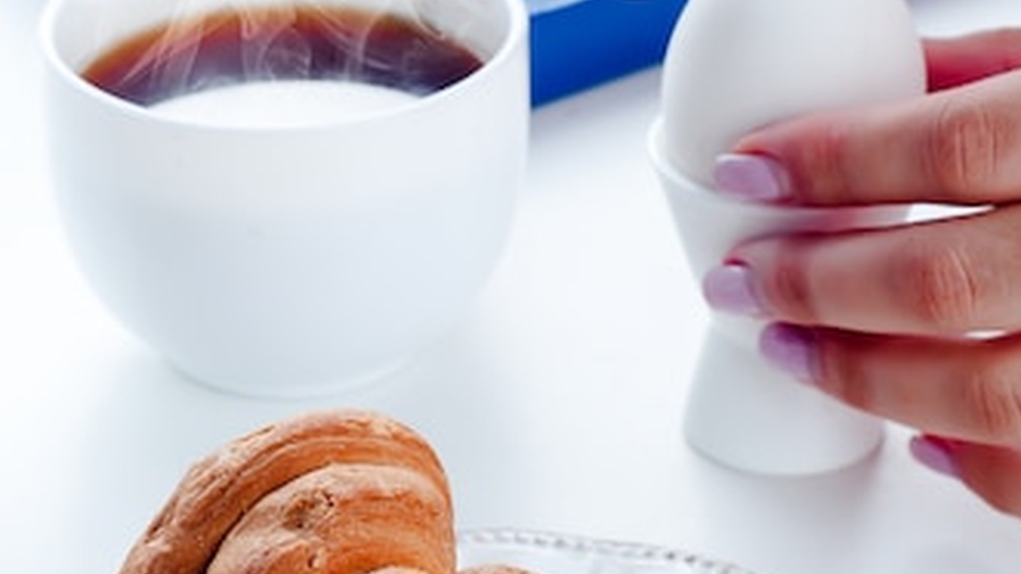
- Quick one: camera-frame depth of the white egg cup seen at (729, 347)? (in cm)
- About 77.2 cm.
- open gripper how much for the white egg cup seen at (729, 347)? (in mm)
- About 48 mm.
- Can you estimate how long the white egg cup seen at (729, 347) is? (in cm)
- About 7.1 cm.
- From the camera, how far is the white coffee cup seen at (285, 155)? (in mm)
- About 749 mm.
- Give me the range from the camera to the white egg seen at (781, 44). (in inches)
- About 29.0 in.
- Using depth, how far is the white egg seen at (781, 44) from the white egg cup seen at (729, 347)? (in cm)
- About 6.7 cm.
